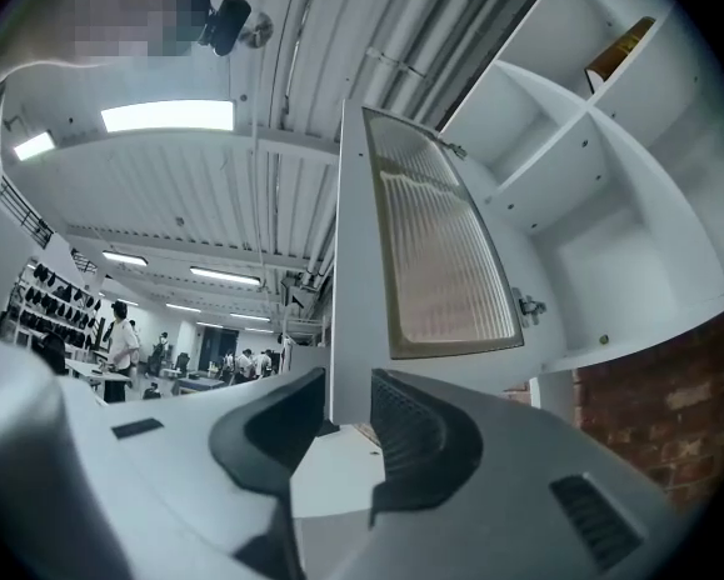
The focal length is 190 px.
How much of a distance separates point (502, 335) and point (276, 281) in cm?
383.1

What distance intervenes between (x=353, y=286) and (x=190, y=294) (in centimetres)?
473.0

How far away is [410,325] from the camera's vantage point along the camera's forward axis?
0.159 metres

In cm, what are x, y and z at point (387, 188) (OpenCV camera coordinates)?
(3.4, -13.2, 22.7)

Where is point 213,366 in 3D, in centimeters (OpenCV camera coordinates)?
(-320.6, 173.5, 328.8)

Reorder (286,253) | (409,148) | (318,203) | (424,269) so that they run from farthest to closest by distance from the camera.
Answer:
(286,253), (318,203), (409,148), (424,269)

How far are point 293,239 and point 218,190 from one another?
116.0 cm

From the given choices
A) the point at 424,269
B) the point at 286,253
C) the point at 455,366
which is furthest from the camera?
the point at 286,253

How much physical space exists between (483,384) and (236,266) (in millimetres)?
3608

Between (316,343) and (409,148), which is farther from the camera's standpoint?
(316,343)

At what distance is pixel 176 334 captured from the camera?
311.3cm

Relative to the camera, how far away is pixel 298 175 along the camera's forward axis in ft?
5.182

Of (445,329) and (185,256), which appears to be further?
(185,256)

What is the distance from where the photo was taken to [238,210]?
6.279 ft

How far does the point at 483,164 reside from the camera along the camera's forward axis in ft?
1.668

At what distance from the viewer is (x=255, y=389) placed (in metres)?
0.068

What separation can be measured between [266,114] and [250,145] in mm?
291

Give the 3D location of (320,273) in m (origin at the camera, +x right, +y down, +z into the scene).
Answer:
(-0.569, -0.232, 2.556)

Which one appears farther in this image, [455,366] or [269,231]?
[269,231]

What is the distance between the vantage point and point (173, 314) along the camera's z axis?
10.411 feet

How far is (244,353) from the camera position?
364.4 cm

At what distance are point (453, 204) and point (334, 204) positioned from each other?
134.4cm

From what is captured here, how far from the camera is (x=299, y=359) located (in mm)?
1977
